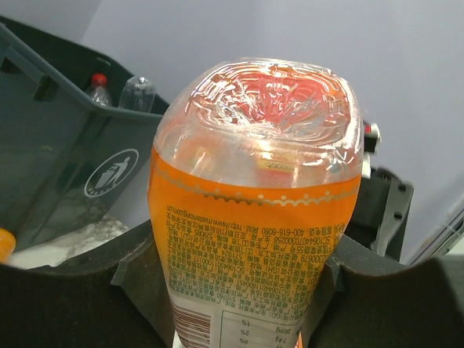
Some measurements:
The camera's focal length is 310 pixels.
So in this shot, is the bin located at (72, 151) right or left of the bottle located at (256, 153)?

left

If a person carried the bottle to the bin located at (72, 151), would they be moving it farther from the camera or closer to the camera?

farther

